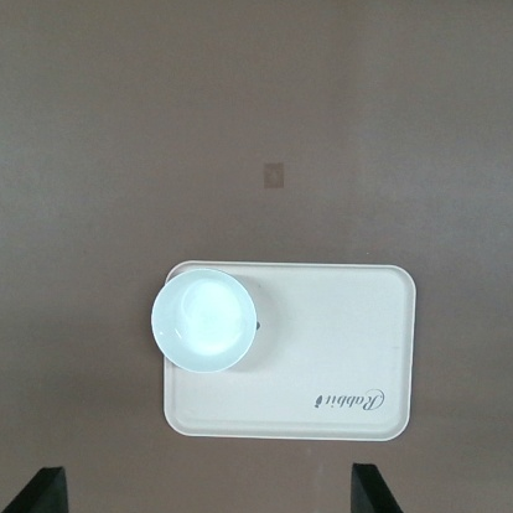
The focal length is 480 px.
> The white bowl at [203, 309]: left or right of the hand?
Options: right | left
left
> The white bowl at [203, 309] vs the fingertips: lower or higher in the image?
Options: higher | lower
higher
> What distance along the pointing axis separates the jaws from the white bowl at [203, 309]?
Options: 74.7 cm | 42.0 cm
42.0 cm
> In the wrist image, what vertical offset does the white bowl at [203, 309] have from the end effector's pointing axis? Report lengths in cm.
up 0.6 cm
